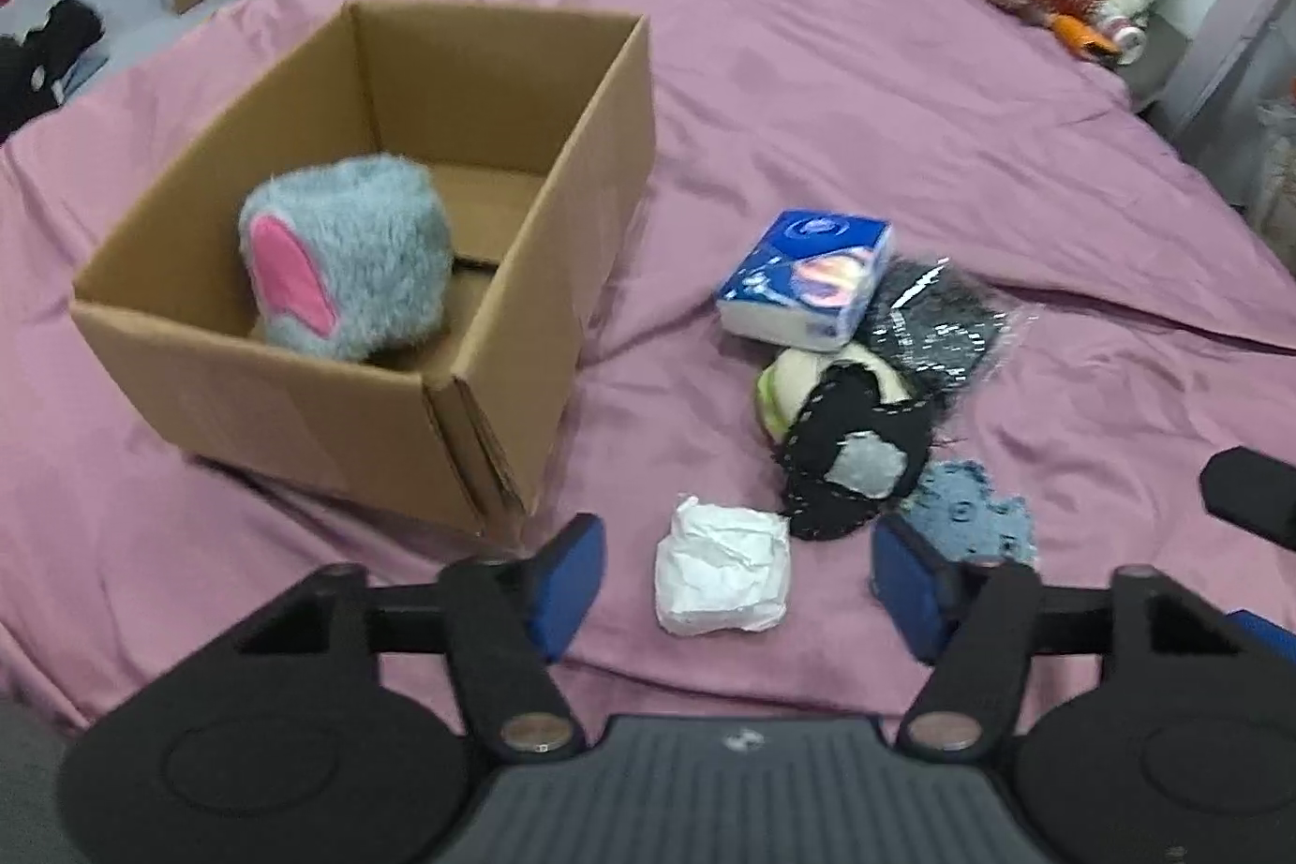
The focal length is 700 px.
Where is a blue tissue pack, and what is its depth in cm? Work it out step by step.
Pixel: (806, 286)
Edges: (735, 269), (875, 290)
Apparent size = sqrt((875 - 735)**2 + (290 - 269)**2) = 142 px
Actual size ~ 5.6 cm
Depth = focal length * actual size / apparent size = 700 * 5.6 / 142 = 27.6 cm
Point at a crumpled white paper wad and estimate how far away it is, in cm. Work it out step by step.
Pixel: (722, 567)
Edges: (654, 566), (791, 566)
Apparent size = 791 - 654 = 137 px
Actual size ~ 4.5 cm
Depth = focal length * actual size / apparent size = 700 * 4.5 / 137 = 23.0 cm
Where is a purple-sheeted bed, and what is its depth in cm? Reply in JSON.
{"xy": [937, 131], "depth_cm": 41.2}
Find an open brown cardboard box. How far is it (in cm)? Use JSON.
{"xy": [543, 322], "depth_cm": 19.6}
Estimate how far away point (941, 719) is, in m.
0.061
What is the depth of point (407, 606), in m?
0.083
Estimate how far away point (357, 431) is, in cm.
15.9
